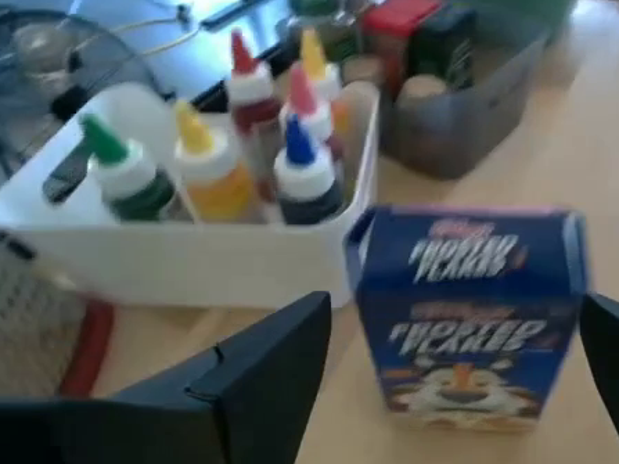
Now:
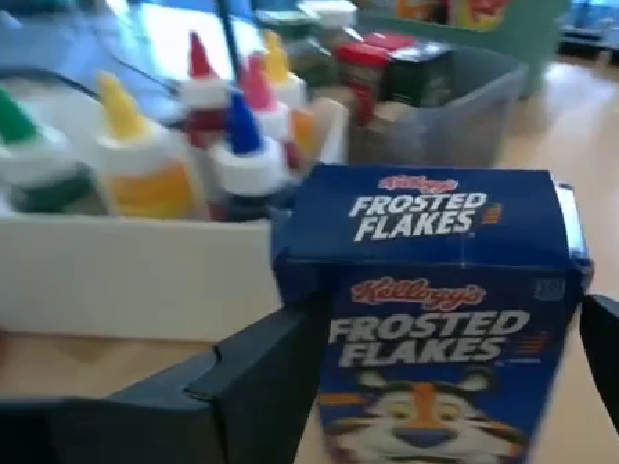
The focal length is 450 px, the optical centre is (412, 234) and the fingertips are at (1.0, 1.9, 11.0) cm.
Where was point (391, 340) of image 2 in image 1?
[440, 337]
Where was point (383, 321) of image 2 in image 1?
[434, 325]
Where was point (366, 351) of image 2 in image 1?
[420, 343]
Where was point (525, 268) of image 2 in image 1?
[541, 298]
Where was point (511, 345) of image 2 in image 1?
[531, 341]
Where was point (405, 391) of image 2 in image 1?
[448, 368]
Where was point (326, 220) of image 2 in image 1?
[393, 262]
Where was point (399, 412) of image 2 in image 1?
[444, 381]
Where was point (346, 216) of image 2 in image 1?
[408, 258]
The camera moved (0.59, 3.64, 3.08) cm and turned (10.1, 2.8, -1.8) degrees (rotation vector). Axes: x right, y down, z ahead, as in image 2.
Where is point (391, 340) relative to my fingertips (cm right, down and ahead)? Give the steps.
Same point in image 1: (440, 337)
Lens distortion: small
Without the rotation = (440, 337) rotated by (-10.1, -2.8, 1.8) degrees = (414, 425)
Parallax in y = 425 - 340 = 85 px
Pixels from centre = 425 - 234 = 191 px
Depth = (focal length × move down - pixels from centre × move ahead) / parallax = (450 × 3.64 - 191 × 3.08) / 85 = (1638 - 588.28) / 85 = 1049.72 / 85 = 12.3 cm
Right of the camera = (x - centre x) × depth / focal length = (391 - 412) × 12.3 / 450 = -0.6 cm
Down from the camera = (y - centre y) × depth / focal length = (340 - 234) × 12.3 / 450 = 2.9 cm
From the fingertips = (right, down, depth) - fingertips = (-0.6, 2.9, 12.3) - (1.0, 1.9, 11.0) = (-1.6, 1.0, 1.3) cm
Is that point where the fingertips would close? maybe
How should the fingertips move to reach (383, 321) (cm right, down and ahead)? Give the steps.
Same point in image 1: (434, 325)
Lens distortion: small
Without the rotation = (434, 325) rotated by (-10.1, -2.8, 1.8) degrees = (408, 412)
Parallax in y = 412 - 321 = 91 px
Pixels from centre = 412 - 234 = 178 px
Depth = (focal length × move down - pixels from centre × move ahead) / parallax = (450 × 3.64 - 178 × 3.08) / 91 = (1638 - 548.24) / 91 = 1089.76 / 91 = 12.0 cm
Right of the camera = (x - centre x) × depth / focal length = (383 - 412) × 12.0 / 450 = -0.8 cm
Down from the camera = (y - centre y) × depth / focal length = (321 - 234) × 12.0 / 450 = 2.3 cm
From the fingertips = (right, down, depth) - fingertips = (-0.8, 2.3, 12.0) - (1.0, 1.9, 11.0) = (-1.8, 0.4, 1.0) cm
Is that point where the fingertips would close? maybe
